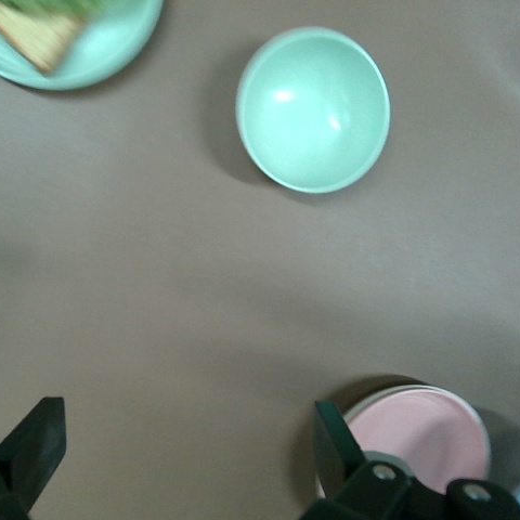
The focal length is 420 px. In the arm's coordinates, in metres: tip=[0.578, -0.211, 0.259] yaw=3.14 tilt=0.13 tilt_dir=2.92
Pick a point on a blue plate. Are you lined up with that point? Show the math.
Blue plate: at (112, 40)
Where the gripper would land: (173, 297)
Gap right in the picture ≈ -0.047 m
Gap up in the picture ≈ 0.238 m
Picture right, in the arm's axes = (cos(yaw), sin(yaw)) = (cos(3.14), sin(3.14)) = (-1.000, 0.002)
Picture up, in the arm's axes = (-sin(yaw), cos(yaw)) = (-0.002, -1.000)
Move = gap right · picture right + gap up · picture up = -0.047 · (-1.000, 0.002) + 0.238 · (-0.002, -1.000) = (0.047, -0.238) m
Goal = tip + move = (0.578, -0.211) + (0.047, -0.238) = (0.625, -0.449) m
Distance to move = √(0.047² + (-0.238)²) = 0.243 m
Lined up (within 0.02 m)? 0.243 ≥ 0.02, so no
